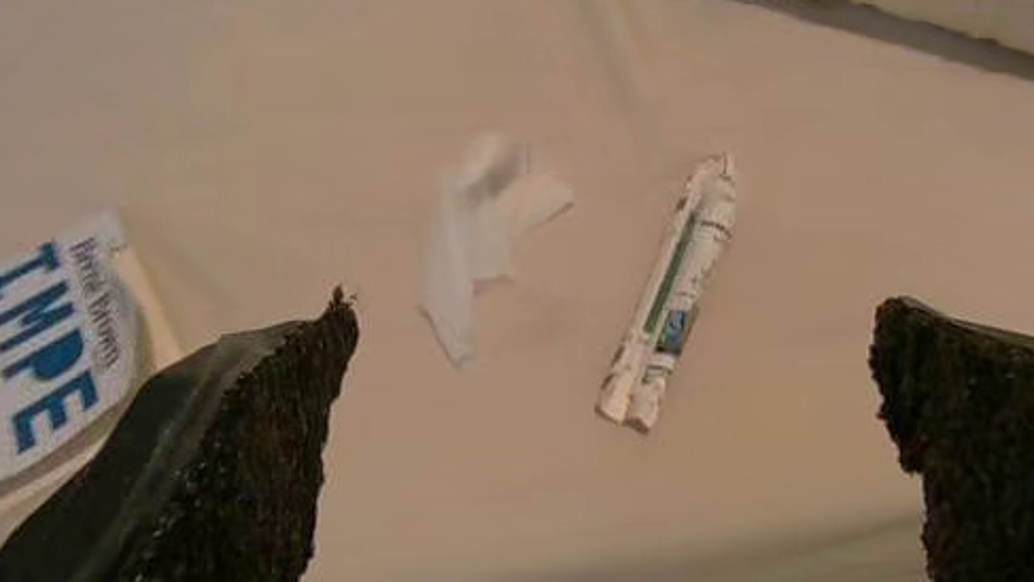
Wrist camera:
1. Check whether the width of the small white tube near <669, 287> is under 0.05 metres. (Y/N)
Y
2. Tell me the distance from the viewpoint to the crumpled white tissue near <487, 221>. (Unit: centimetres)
Around 43.2 centimetres.
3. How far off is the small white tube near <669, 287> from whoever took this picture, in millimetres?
396 millimetres.
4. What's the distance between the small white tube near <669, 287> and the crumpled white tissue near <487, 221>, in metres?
About 0.099 metres apart.
